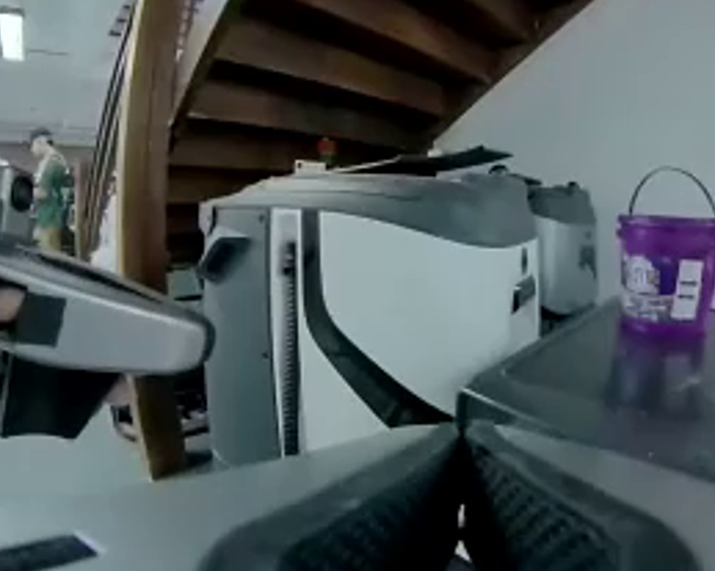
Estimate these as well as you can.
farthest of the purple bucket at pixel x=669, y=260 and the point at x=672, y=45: the point at x=672, y=45
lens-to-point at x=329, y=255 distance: 0.69 m
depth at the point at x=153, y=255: 1.45 m
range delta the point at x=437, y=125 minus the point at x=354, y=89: 0.40 m
